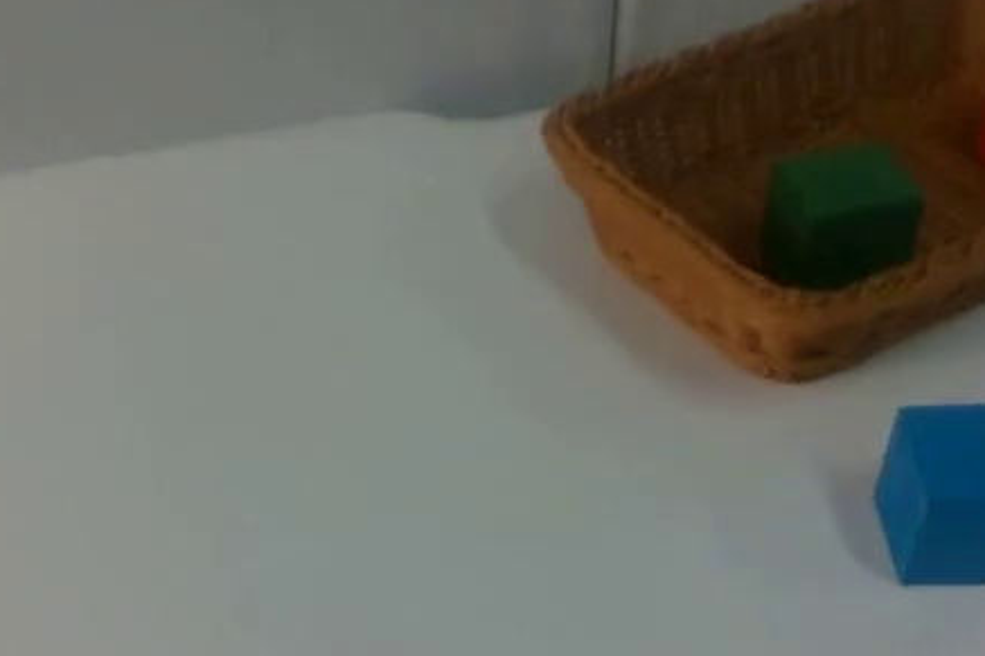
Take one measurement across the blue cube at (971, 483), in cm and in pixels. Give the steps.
Physical span ≈ 6.6 cm
Edge pixels: (969, 404), (975, 582)
Span in pixels = √((975 - 969)² + (582 - 404)²) = 178 px
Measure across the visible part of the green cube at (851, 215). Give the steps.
Physical span ≈ 6.8 cm
Edge pixels: (763, 228), (922, 205)
Span in pixels = √((922 - 763)² + (228 - 205)²) = 161 px
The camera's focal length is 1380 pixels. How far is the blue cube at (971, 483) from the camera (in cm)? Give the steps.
Depth = focal length · physical span / span in pixels = 1380 · 6.6 / 178 = 51.2 cm
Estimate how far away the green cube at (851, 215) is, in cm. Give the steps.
Depth = focal length · physical span / span in pixels = 1380 · 6.8 / 161 = 58.3 cm
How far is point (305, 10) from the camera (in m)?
0.72
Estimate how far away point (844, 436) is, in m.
0.58
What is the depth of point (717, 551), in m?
0.54
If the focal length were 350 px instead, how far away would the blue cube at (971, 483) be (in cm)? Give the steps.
Depth = focal length · physical span / span in pixels = 350 · 6.6 / 178 = 13.0 cm
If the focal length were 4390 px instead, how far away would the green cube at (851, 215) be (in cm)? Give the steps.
Depth = focal length · physical span / span in pixels = 4390 · 6.8 / 161 = 185.4 cm
